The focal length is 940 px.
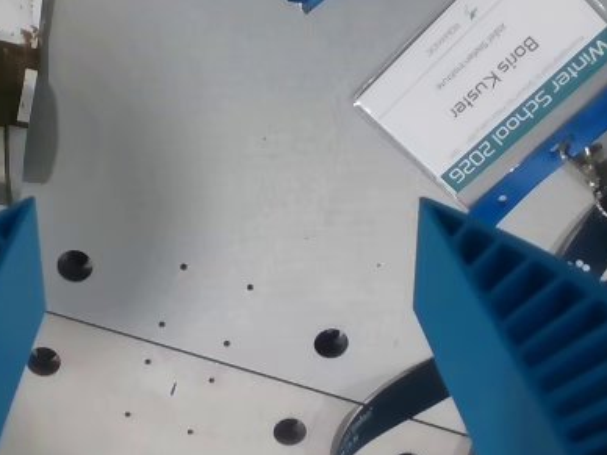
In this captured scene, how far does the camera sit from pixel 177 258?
47.7cm

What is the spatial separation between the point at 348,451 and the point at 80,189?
7.81 inches

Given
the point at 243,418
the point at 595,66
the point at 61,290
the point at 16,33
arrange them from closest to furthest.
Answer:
the point at 16,33 < the point at 595,66 < the point at 61,290 < the point at 243,418

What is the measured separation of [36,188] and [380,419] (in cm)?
21.5

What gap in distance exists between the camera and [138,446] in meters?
0.523

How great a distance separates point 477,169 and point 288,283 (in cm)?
11.0

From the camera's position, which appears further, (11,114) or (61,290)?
(61,290)

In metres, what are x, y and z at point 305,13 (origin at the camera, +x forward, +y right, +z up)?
(0.402, 0.001, 0.091)

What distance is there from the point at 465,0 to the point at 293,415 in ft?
0.777

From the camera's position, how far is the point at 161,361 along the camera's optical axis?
50.1 centimetres

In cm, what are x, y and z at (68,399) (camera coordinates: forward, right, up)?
(50.7, -12.7, -9.3)

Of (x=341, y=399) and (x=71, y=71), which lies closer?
(x=71, y=71)

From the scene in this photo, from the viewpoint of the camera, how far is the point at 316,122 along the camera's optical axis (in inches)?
17.73

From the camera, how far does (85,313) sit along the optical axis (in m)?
0.486

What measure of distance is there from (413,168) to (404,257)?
0.049m

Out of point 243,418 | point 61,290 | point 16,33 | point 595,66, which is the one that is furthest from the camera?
point 243,418

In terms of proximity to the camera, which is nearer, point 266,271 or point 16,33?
point 16,33

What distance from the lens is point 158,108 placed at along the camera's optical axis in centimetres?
44.2

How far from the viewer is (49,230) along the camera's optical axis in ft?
1.527

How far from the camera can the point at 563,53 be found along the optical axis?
443 mm

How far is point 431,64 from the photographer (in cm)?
44.1

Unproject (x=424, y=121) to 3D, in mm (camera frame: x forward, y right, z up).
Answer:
(453, 57, 50)

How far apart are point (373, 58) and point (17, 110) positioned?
0.165 meters
